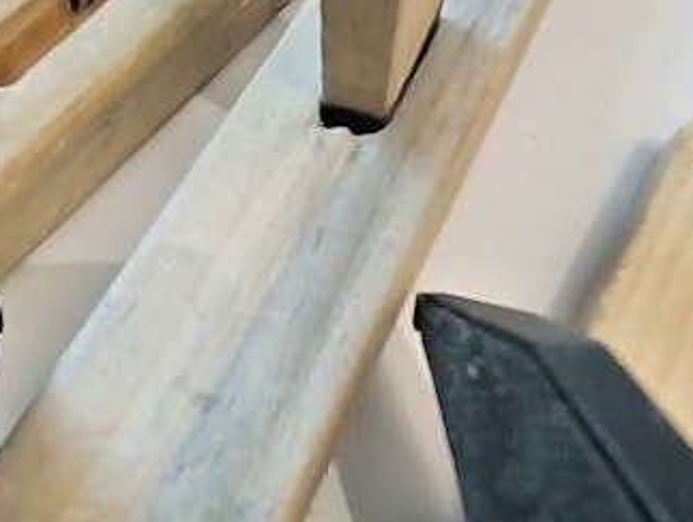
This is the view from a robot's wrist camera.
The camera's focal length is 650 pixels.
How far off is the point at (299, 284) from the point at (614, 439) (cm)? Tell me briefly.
4.7 centimetres or so.
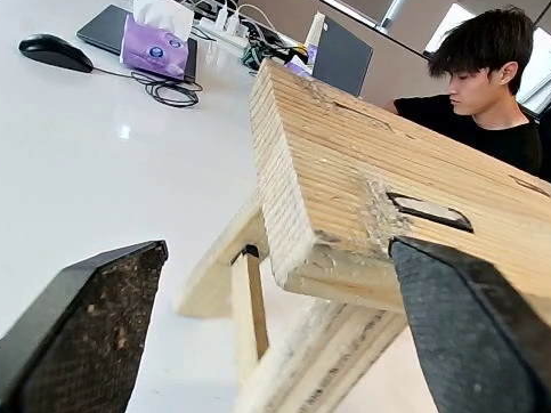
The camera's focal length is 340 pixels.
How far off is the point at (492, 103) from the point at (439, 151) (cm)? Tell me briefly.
95.1 centimetres or so.
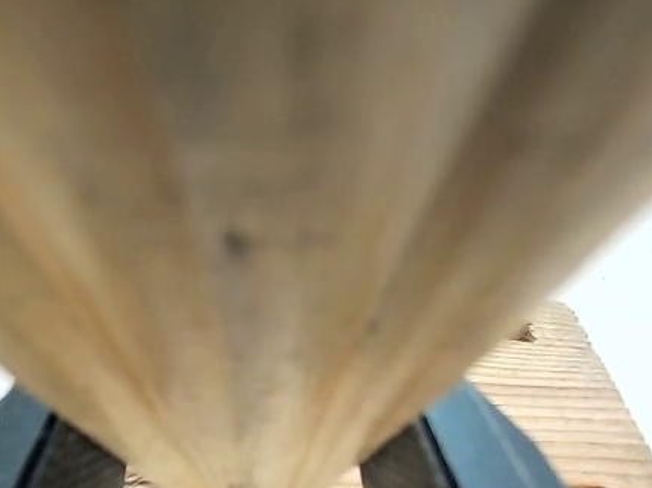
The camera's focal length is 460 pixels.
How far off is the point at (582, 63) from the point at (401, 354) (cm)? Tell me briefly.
3.3 centimetres or so.
